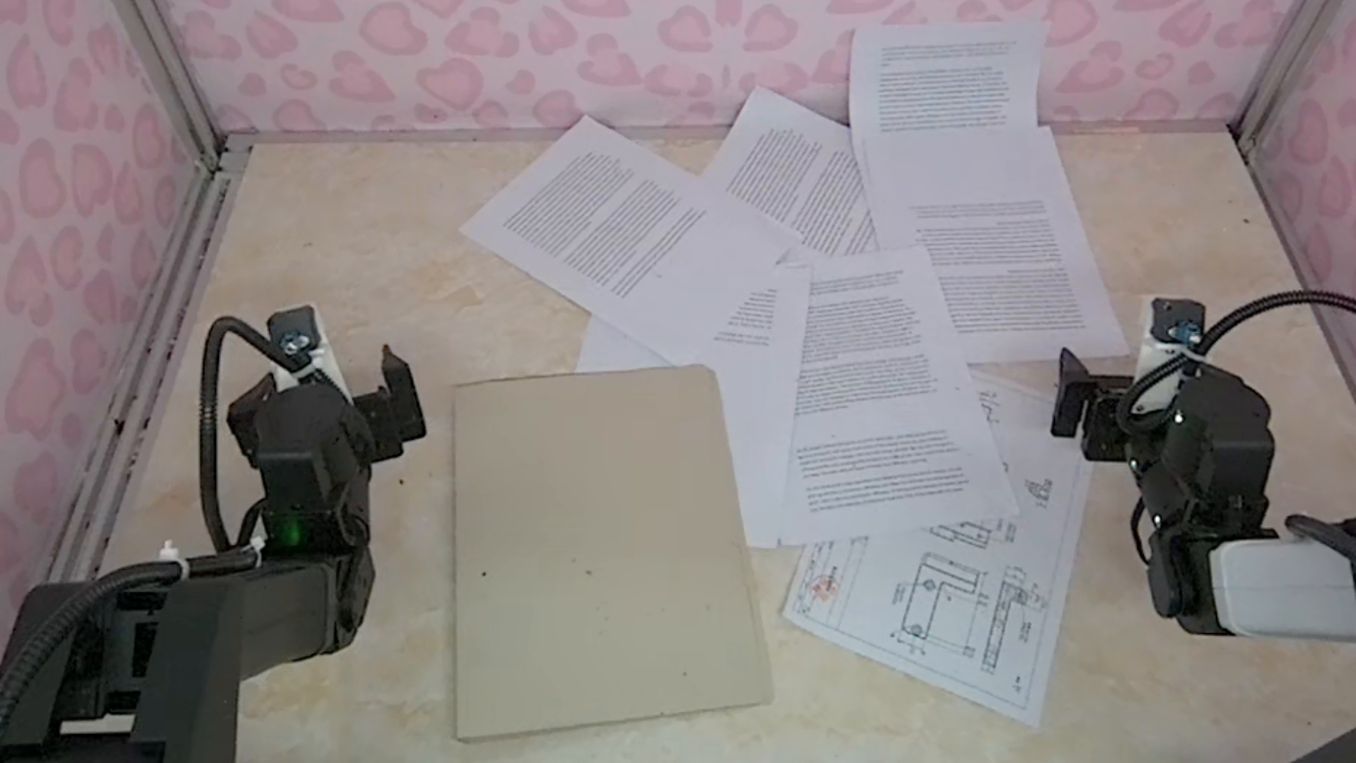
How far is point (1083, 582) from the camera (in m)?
0.904
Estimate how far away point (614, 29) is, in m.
1.160
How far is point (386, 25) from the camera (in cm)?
115.2
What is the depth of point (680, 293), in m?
1.098
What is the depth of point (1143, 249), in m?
1.128
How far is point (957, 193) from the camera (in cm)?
118.3
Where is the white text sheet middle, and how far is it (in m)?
(775, 135), 1.234 m
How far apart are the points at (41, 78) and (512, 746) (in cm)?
70.5
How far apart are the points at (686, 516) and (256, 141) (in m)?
0.673
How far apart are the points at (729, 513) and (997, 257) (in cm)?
39.6
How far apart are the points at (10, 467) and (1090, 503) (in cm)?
93.2
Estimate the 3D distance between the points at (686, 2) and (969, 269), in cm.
40.0
